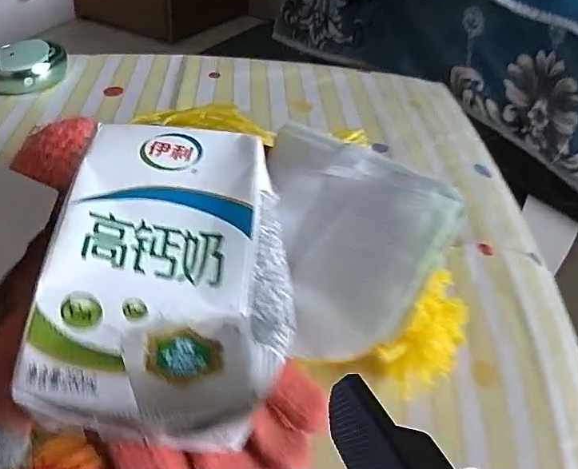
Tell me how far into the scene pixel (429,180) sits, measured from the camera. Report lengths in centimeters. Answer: 18.4 cm.
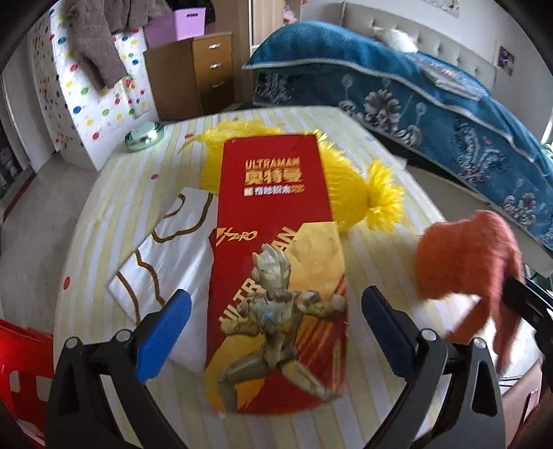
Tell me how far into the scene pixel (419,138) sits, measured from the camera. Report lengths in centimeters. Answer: 39.7 cm.
